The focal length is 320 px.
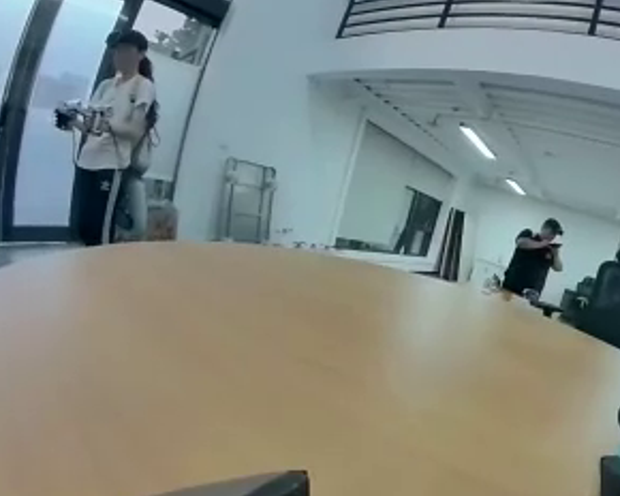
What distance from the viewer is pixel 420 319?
1.350 feet

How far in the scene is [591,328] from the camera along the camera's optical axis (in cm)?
111.6

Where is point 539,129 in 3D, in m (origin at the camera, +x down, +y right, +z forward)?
(-1.551, 2.509, 3.123)

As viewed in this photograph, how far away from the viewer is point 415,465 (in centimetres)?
14.3

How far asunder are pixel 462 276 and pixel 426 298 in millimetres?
6356

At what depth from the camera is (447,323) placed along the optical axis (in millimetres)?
415

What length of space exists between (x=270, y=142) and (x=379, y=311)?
385.5 cm

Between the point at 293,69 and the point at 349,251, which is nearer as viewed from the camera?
the point at 293,69

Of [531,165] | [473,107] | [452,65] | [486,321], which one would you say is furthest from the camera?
[531,165]

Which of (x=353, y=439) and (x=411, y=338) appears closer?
(x=353, y=439)

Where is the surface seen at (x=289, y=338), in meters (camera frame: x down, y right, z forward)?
(0.079, -0.020, 0.294)

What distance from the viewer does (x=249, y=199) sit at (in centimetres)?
394.1

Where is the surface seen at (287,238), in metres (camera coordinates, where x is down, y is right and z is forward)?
(-0.124, -0.286, 4.427)

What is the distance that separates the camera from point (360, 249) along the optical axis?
222.09 inches

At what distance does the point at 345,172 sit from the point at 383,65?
1.823 meters

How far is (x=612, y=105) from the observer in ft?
6.537

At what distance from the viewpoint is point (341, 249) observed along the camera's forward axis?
534.3 centimetres

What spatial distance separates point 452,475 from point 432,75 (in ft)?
10.991

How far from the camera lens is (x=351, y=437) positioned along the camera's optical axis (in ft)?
0.546

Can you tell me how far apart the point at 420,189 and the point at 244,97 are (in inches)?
148.09

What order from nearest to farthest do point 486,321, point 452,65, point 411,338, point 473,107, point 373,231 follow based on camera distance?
1. point 411,338
2. point 486,321
3. point 452,65
4. point 473,107
5. point 373,231

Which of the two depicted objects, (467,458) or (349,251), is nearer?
(467,458)

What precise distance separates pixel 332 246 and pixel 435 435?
15.793ft
